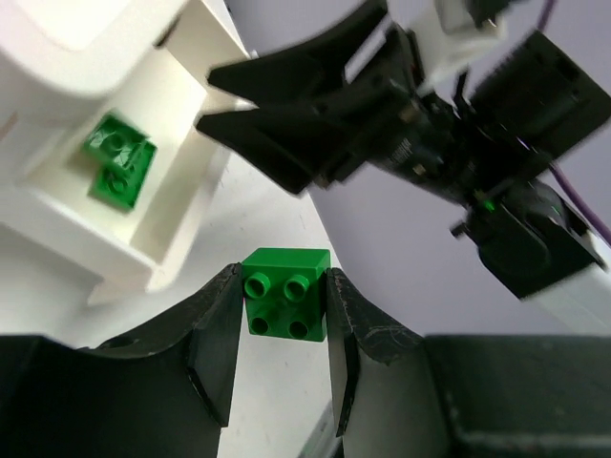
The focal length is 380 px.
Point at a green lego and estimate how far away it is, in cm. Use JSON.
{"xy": [283, 277], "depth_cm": 13.3}
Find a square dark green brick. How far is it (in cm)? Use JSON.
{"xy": [115, 142], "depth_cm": 28.5}
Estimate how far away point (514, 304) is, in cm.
62.5
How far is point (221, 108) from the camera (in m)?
0.38
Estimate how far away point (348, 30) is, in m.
0.23
